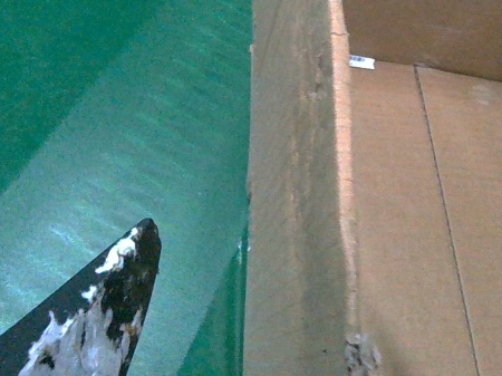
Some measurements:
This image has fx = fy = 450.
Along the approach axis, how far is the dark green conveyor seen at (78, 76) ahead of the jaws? 0.244 metres.
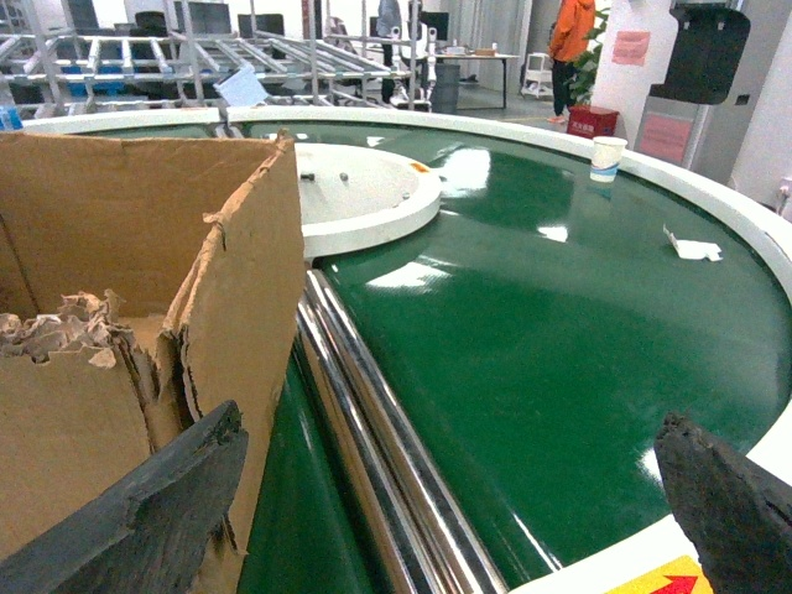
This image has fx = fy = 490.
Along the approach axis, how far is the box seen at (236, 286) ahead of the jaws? 0.151 metres.
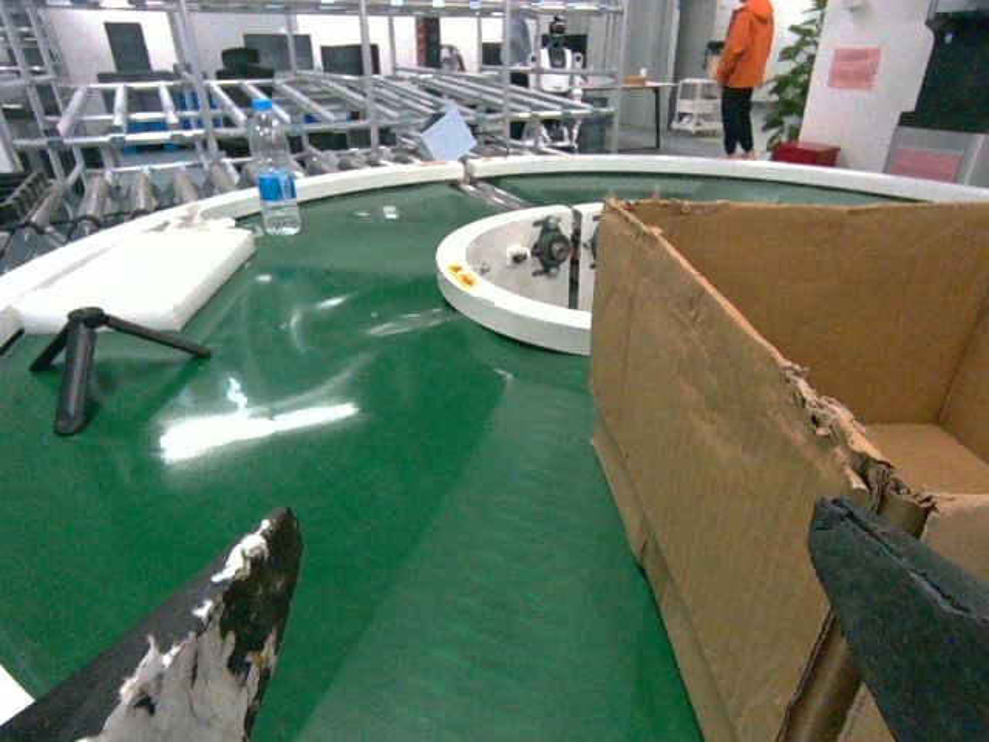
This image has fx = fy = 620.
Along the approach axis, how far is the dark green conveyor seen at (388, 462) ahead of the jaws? 0.326 metres.
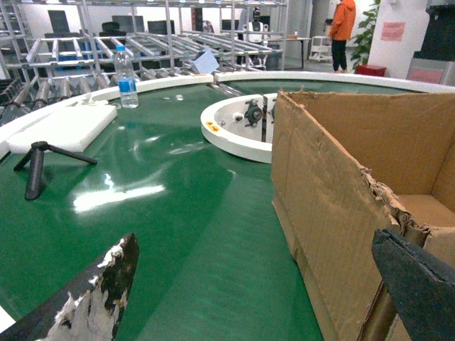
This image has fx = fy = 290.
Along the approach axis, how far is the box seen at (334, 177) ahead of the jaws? 0.134 metres.
